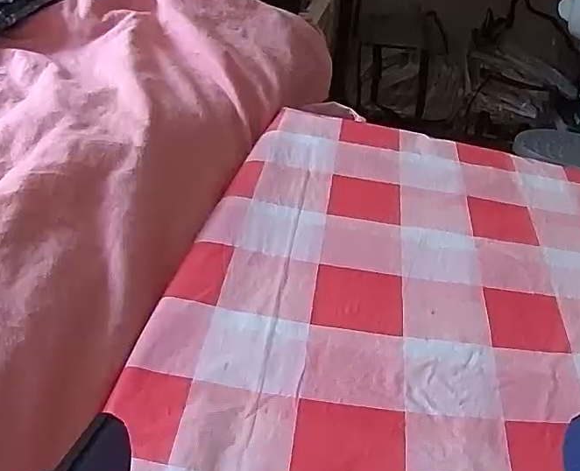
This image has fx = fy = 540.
Q: The spot at pixel 83,45 is how far from the camera in metres? A rough figure will do.
A: 0.51
Q: In this picture, how far from the camera is the spot at pixel 384,9 in metres? A rough figure will do.
A: 1.58
Q: Quick one: the spot at pixel 489,122 or the spot at pixel 17,243, which is farther out from the camera?
A: spot at pixel 489,122
Q: Which one is closer to the lens, the spot at pixel 475,337 or the spot at pixel 551,272, in this image?
A: spot at pixel 475,337
Q: Measure the spot at pixel 83,45 to the spot at pixel 489,122, straight line. I need it in metres. A rough figure will do.
A: 1.21
Q: How long would a straight line from the spot at pixel 384,9 to the spot at pixel 163,331 be in metres? A rough figure will do.
A: 1.54
